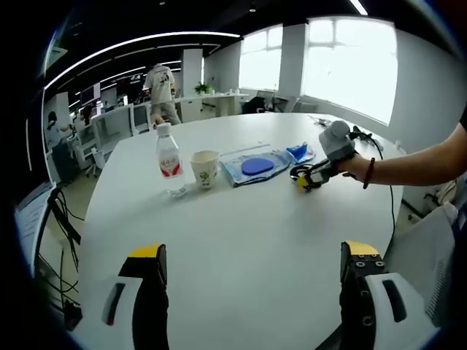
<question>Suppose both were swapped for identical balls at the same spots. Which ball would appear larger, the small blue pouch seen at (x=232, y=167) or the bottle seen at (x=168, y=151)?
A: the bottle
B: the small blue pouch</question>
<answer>A: the bottle</answer>
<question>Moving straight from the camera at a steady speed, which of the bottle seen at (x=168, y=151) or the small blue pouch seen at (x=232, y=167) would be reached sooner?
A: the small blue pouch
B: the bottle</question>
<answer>B: the bottle</answer>
